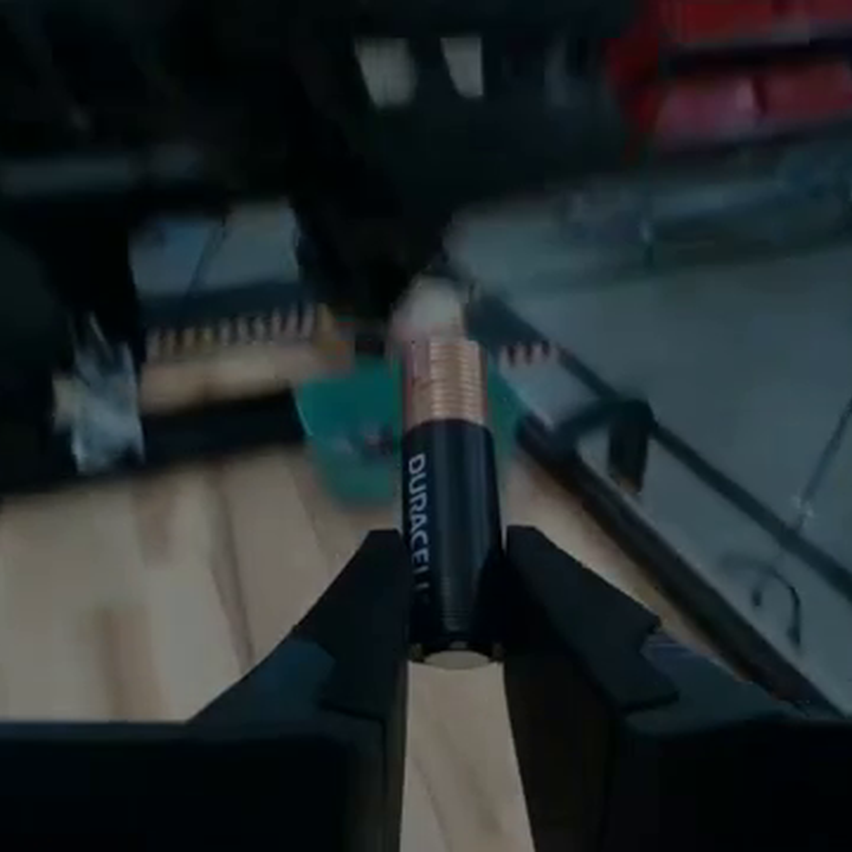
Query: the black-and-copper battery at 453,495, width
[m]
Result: 0.013 metres.
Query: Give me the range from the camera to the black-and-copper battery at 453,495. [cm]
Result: 10.3 centimetres.
